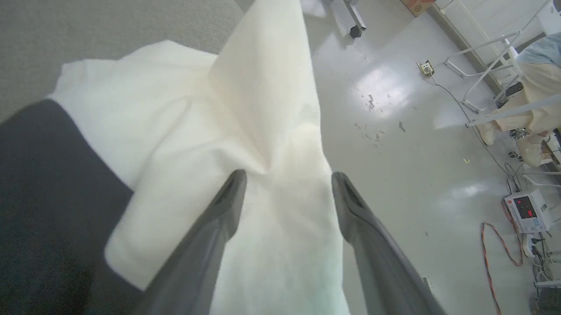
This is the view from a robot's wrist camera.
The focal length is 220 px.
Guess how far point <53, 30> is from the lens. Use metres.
About 0.139 m.
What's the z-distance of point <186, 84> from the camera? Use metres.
The camera is 0.132 m from point <186, 84>.
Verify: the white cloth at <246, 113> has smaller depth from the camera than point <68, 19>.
yes
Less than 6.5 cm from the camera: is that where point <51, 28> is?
no
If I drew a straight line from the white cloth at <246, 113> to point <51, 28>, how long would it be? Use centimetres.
Around 15.4 cm, point to point.
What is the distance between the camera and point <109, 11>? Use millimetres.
Depth: 169 mm.
